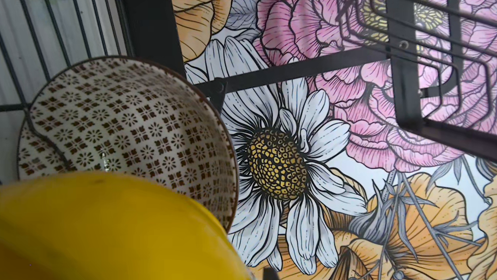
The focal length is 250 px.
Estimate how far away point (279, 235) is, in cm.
37.8
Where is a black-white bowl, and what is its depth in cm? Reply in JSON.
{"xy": [129, 122], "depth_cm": 15.2}
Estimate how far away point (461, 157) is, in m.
0.321
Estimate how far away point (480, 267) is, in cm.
34.8
